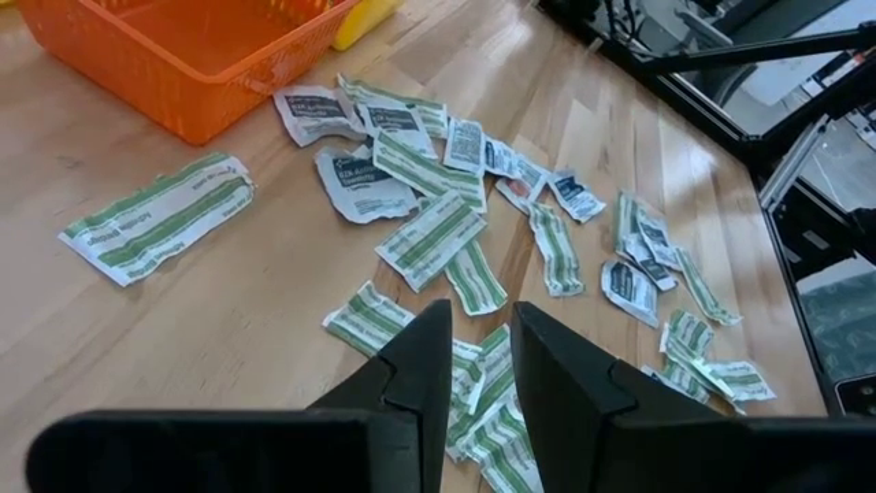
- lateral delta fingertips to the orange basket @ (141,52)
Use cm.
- 13.4 cm to the left.
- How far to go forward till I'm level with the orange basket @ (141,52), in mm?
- About 101 mm.
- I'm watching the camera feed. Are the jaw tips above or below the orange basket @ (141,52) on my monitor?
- Below.
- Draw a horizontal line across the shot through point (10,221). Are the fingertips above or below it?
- Below.
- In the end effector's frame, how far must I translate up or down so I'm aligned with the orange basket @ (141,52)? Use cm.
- 7.0 cm up.
